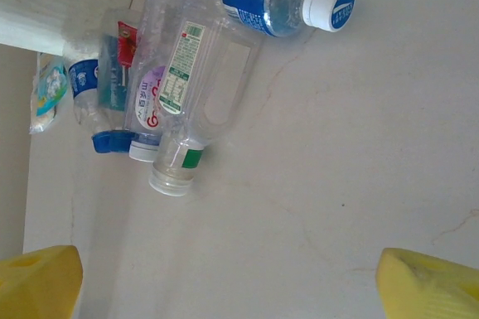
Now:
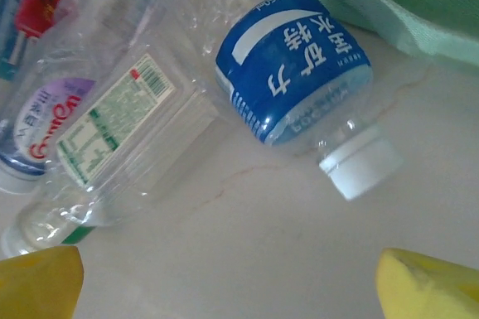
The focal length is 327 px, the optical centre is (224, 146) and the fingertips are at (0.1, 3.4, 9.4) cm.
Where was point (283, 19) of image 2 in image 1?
out of view
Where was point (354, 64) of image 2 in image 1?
out of view
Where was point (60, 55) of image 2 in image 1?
[145, 60]
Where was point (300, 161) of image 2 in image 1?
[309, 43]
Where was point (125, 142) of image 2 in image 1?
[191, 71]
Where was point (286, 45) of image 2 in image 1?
out of view
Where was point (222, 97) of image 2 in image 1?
[236, 21]
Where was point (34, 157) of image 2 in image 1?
[151, 126]
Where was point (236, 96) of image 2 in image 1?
[240, 12]
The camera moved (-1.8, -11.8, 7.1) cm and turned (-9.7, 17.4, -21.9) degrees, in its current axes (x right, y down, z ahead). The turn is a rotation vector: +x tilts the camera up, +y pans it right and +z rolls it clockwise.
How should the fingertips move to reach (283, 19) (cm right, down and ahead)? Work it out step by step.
Match in image 1: out of view, so can't triangulate
Depth ≈ 13.3 cm
Right of the camera = (x - centre x) * depth / focal length = (283 - 224) * 13.3 / 327 = 2.4 cm
Down from the camera = (y - centre y) * depth / focal length = (19 - 146) * 13.3 / 327 = -5.2 cm
Offset = (right, down, depth) - fingertips = (2.4, -5.2, 13.3) - (0.1, 3.4, 9.4) = (2.3, -8.6, 3.9) cm
Between the fingers? no
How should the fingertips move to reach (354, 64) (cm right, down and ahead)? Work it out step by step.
Match in image 1: out of view, so can't triangulate
Depth ≈ 13.1 cm
Right of the camera = (x - centre x) * depth / focal length = (354 - 224) * 13.1 / 327 = 5.2 cm
Down from the camera = (y - centre y) * depth / focal length = (64 - 146) * 13.1 / 327 = -3.3 cm
Offset = (right, down, depth) - fingertips = (5.2, -3.3, 13.1) - (0.1, 3.4, 9.4) = (5.1, -6.7, 3.7) cm
Between the fingers? no
